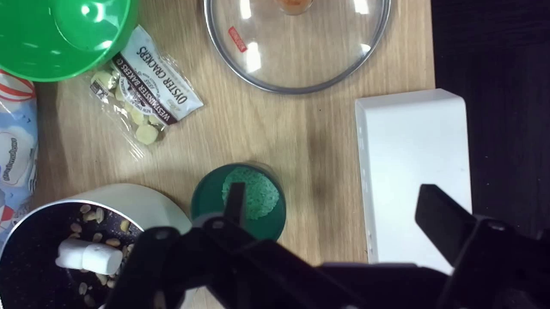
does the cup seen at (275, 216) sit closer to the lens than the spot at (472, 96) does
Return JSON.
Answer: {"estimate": true}
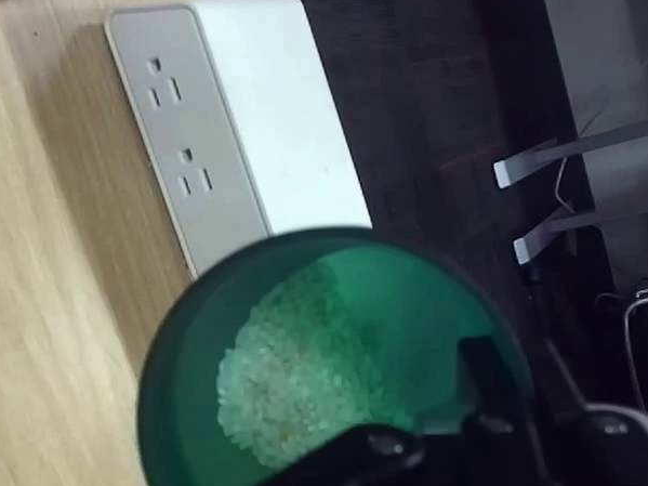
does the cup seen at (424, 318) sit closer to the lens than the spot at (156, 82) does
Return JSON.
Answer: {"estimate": true}
